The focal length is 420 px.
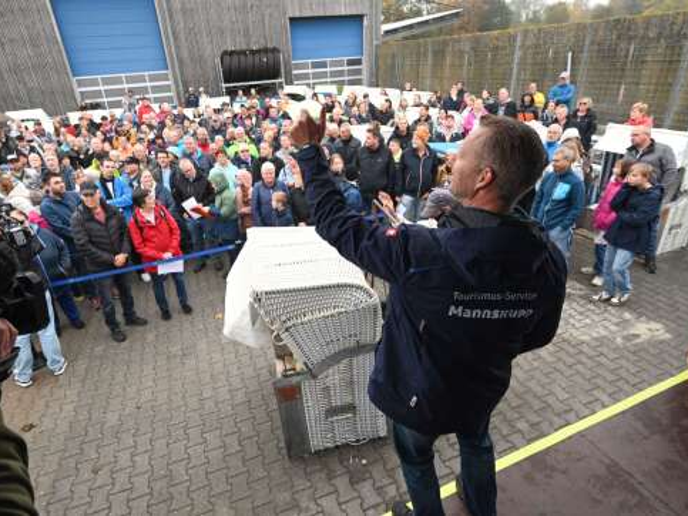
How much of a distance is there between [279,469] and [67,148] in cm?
1063

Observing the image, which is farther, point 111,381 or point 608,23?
point 608,23

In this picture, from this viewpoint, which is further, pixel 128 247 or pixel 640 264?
pixel 640 264

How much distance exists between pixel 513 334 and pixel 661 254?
669 centimetres

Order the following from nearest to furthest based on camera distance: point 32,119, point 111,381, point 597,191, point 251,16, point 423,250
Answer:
point 423,250 → point 111,381 → point 597,191 → point 32,119 → point 251,16

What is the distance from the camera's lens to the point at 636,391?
4.34 metres

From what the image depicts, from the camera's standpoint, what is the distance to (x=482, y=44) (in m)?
19.6

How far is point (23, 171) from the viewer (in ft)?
26.2

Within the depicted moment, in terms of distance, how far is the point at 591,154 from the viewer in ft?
30.4

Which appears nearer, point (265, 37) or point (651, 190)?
point (651, 190)

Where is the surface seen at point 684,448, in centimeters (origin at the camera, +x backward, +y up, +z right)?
(-357, -152, 270)

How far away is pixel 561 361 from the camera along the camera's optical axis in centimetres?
484

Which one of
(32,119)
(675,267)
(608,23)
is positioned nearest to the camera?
(675,267)

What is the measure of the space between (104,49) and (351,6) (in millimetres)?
14355

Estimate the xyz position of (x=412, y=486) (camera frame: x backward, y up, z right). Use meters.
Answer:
(-2.51, -1.34, 0.39)

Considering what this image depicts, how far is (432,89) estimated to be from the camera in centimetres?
2406

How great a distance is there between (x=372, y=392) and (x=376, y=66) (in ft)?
94.7

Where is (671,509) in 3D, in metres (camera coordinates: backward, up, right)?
(-3.10, -1.75, 2.26)

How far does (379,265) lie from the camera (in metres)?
1.78

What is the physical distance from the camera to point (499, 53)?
18.6 metres

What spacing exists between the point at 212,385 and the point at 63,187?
3.71 meters

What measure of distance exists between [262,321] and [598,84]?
49.0 ft

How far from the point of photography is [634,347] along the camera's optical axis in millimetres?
5025
